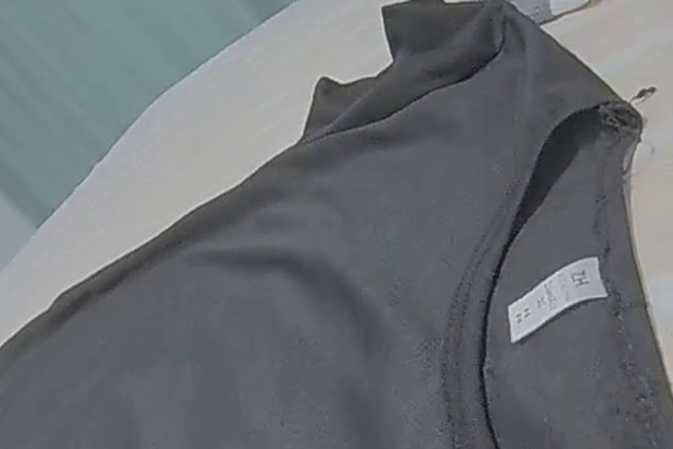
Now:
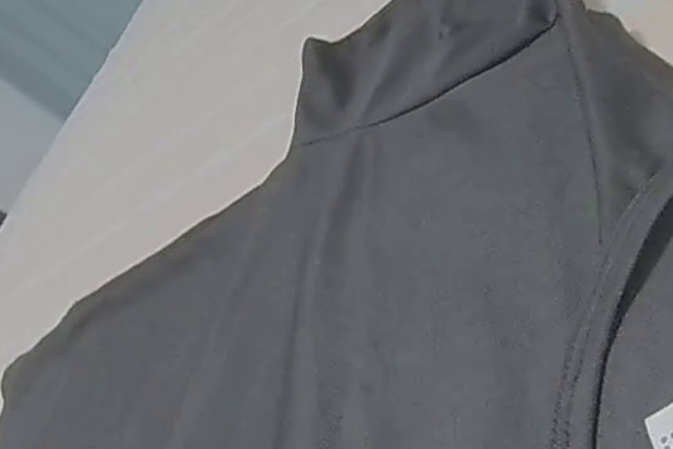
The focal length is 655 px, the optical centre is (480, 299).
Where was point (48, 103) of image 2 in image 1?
[27, 210]
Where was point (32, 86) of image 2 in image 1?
[14, 193]
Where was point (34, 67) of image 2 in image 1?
[19, 175]
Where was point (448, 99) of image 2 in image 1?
[378, 183]
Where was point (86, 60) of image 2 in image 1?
[72, 176]
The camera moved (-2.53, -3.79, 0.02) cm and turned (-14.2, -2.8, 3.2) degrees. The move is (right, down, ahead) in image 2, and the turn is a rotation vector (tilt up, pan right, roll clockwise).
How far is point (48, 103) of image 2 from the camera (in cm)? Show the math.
In image 1: (27, 210)
Lens distortion: too large to triangulate
Depth ~ 239.3 cm
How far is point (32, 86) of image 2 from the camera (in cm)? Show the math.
In image 1: (14, 193)
Lens distortion: too large to triangulate
Depth ~ 231.0 cm
